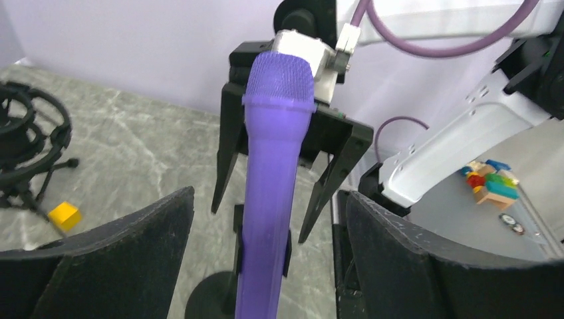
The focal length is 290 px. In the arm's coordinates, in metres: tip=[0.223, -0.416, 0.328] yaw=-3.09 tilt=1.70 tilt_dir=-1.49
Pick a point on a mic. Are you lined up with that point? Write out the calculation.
Mic: at (276, 167)
Where the gripper would land, going straight down: (245, 264)
Error right in the image ≈ 0.006 m
Error up in the image ≈ 0.037 m
Image right, in the arm's axes = (cos(yaw), sin(yaw)) = (cos(-3.09), sin(-3.09)) = (-0.999, -0.052)
Image up, in the arm's axes = (-sin(yaw), cos(yaw)) = (0.052, -0.999)
Move = error right × image right + error up × image up = 0.006 × (-0.999, -0.052) + 0.037 × (0.052, -0.999) = (-0.004, -0.037) m
Target = tip + move = (0.223, -0.416) + (-0.004, -0.037) = (0.219, -0.453) m
Distance to move = √((-0.004)² + (-0.037)²) = 0.037 m
Lined up (within 0.02 m)? 0.037 ≥ 0.02, so no
